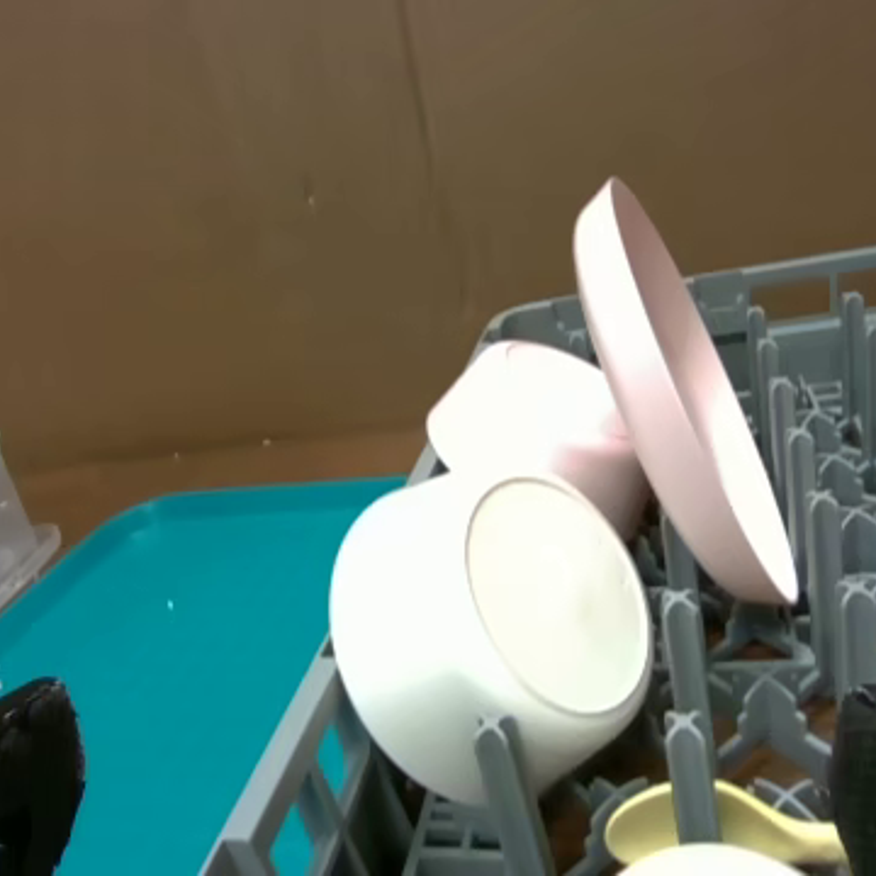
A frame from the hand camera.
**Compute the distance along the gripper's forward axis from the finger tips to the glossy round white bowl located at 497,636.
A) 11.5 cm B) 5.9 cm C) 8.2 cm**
A)

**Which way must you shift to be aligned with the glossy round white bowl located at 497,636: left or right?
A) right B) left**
A)

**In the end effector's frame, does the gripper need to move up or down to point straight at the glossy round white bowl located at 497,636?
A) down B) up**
A)

